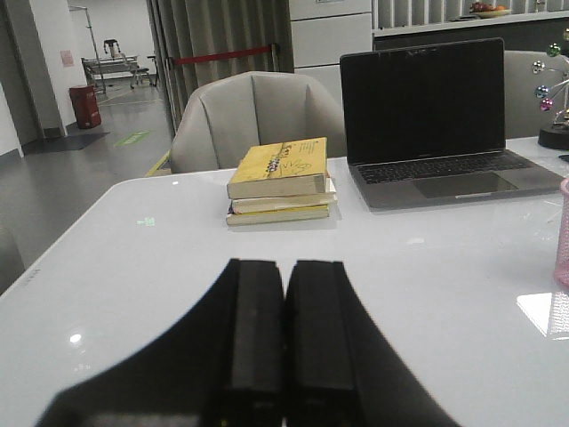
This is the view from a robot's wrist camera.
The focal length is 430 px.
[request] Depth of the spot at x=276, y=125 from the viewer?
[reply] approximately 1187 millimetres
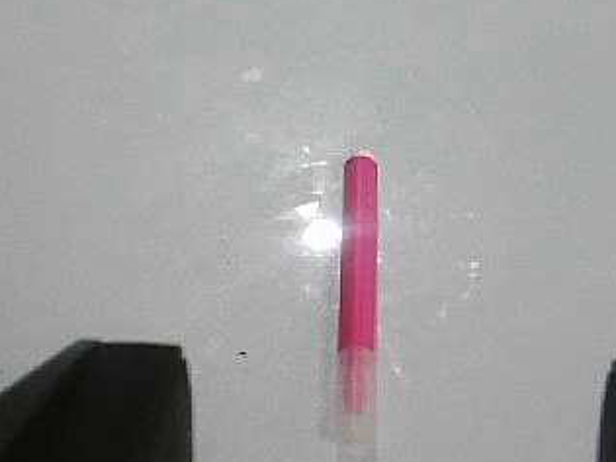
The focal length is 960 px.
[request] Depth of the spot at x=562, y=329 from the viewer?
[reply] approximately 396 millimetres
